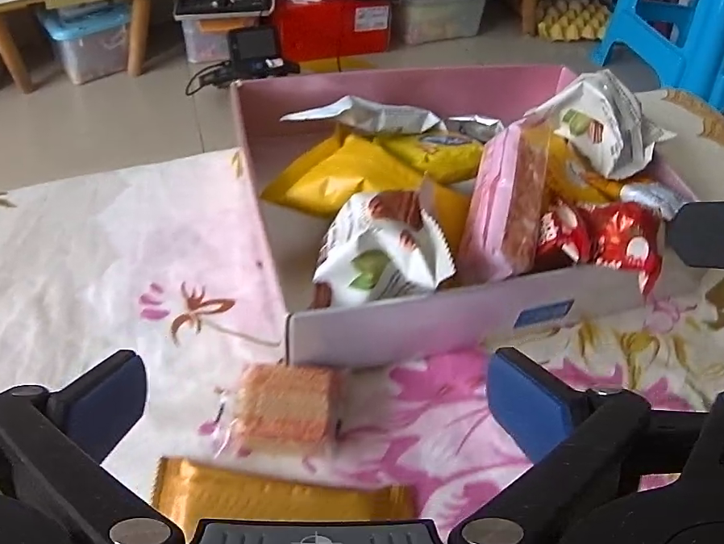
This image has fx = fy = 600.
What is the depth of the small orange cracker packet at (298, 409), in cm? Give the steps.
Actual size: about 4.3 cm
Edge pixels: (235, 408), (337, 411)
Size in the image = sqrt((337 - 235)^2 + (411 - 408)^2) = 102 px
Distance = focal length * actual size / size in the image = 600 * 4.3 / 102 = 25.3 cm
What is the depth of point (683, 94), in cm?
50.5
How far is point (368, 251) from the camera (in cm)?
25.1
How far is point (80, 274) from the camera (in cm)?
31.6
